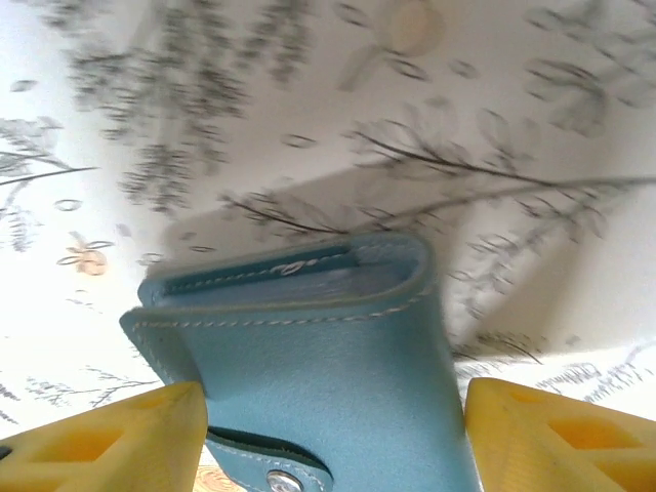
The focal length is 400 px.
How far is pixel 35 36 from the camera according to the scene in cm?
7.6

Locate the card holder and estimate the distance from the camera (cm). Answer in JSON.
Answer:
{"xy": [328, 379], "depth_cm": 9.0}

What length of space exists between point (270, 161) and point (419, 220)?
33 millimetres

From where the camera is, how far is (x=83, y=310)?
11.6cm

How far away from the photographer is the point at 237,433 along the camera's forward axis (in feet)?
0.358

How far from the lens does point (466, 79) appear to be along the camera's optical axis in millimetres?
68

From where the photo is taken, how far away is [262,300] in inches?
3.71

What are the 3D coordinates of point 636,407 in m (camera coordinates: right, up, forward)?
(0.079, -0.042, 0.102)

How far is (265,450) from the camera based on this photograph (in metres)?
0.109

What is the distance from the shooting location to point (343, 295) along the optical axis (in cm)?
8.6

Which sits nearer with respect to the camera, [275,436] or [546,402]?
[546,402]

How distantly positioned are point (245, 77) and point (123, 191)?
4.1 cm

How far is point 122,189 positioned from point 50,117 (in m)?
0.020

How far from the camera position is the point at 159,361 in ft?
0.332

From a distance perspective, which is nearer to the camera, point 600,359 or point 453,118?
point 453,118

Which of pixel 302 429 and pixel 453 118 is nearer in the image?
pixel 453 118

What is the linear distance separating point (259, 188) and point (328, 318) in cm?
3.1

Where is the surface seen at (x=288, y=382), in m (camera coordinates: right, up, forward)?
(-0.010, -0.032, 0.093)
